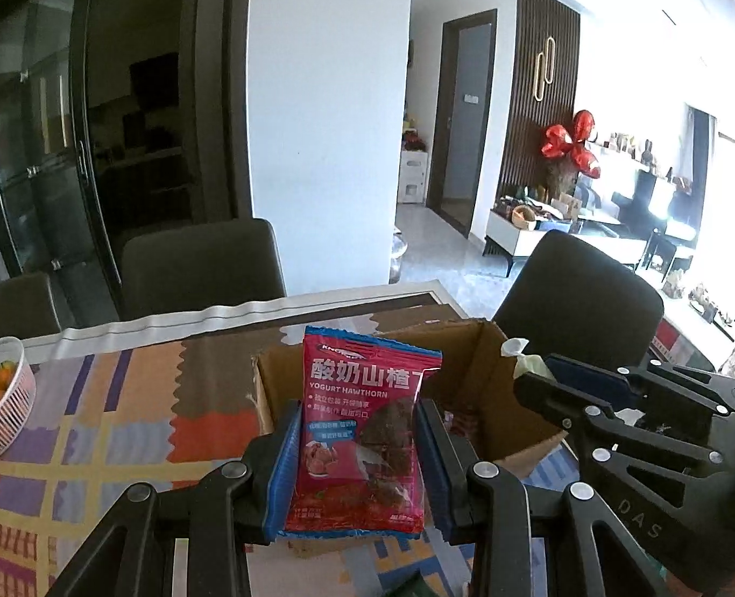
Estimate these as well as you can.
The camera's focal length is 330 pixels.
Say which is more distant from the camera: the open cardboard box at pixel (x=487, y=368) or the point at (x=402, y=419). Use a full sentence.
For the open cardboard box at pixel (x=487, y=368) versus the point at (x=402, y=419), the deeper object is the open cardboard box at pixel (x=487, y=368).
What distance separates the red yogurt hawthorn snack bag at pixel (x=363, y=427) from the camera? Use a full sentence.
The depth of the red yogurt hawthorn snack bag at pixel (x=363, y=427) is 11.0 cm.
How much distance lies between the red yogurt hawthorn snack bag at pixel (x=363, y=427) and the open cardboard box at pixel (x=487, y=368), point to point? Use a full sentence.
Measured point to point, the red yogurt hawthorn snack bag at pixel (x=363, y=427) and the open cardboard box at pixel (x=487, y=368) are 25.6 cm apart.
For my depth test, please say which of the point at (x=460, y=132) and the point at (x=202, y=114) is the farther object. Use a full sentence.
Of the point at (x=460, y=132) and the point at (x=202, y=114), the one sitting further away is the point at (x=460, y=132).
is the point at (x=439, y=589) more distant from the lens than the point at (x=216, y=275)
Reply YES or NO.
NO
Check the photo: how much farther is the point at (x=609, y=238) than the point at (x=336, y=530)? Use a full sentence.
The distance from the camera to the point at (x=609, y=238) exceeds that to the point at (x=336, y=530) by 223.4 cm.
